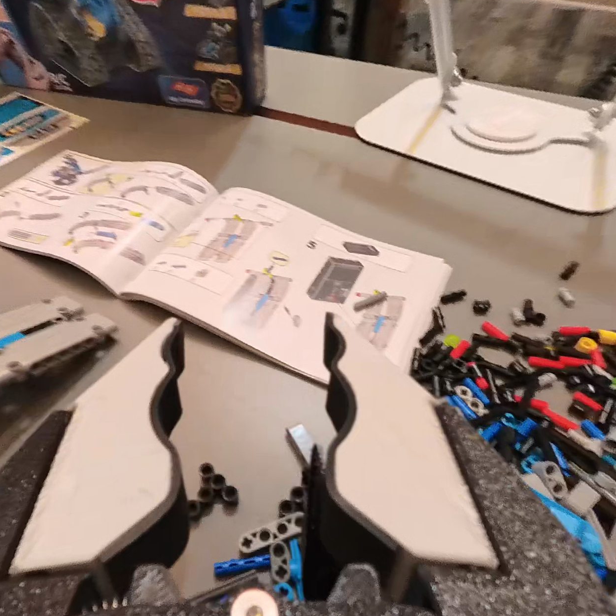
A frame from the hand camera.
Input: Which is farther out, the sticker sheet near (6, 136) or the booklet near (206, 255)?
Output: The sticker sheet
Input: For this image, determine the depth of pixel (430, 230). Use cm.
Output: Roughly 31.9 centimetres
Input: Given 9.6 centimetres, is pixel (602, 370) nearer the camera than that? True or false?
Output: False
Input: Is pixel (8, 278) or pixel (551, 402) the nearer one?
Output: Pixel (551, 402)
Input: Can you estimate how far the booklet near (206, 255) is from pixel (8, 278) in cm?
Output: Roughly 14.4 centimetres
